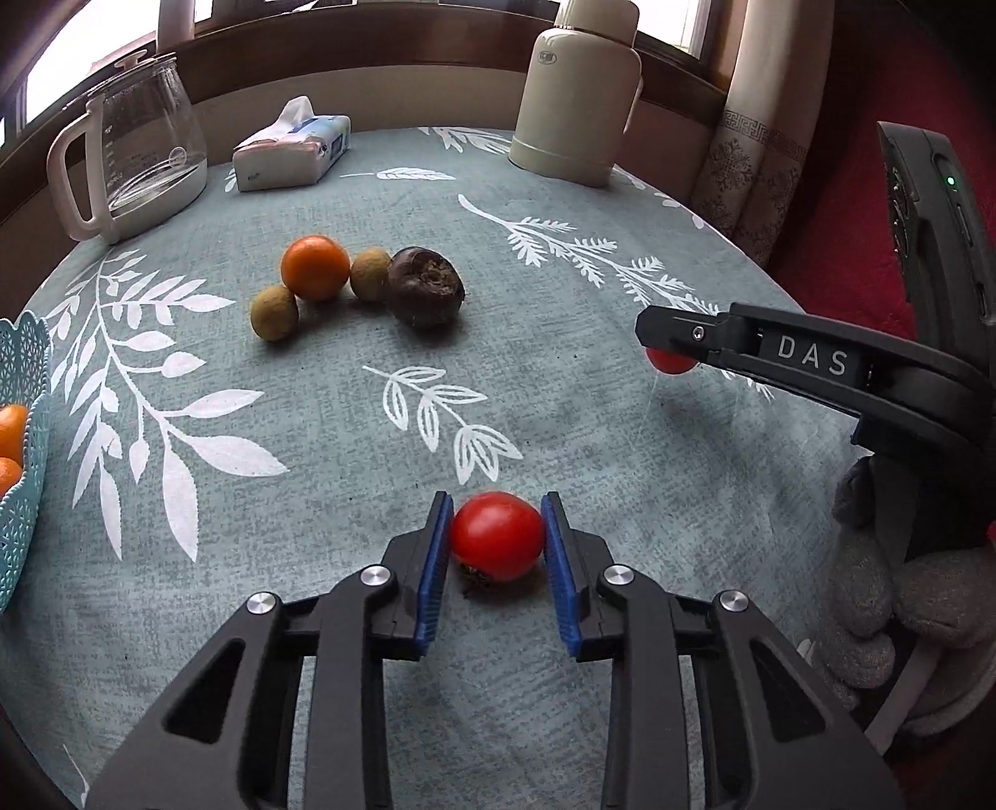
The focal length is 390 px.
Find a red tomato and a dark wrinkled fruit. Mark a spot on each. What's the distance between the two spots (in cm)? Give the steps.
Red tomato: pixel (496, 533), depth ≈ 10.4 cm
Dark wrinkled fruit: pixel (427, 293), depth ≈ 16.8 cm
Difference across the image ≈ 9.2 cm
Depth difference = 16.8 − 10.4 = 6.4 cm
Total distance = √(difference across the image² + depth difference²) = √(9.2² + 6.4²) = 11.2 cm
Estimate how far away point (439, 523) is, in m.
0.104
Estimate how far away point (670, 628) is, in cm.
6.0
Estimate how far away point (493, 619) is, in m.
0.107
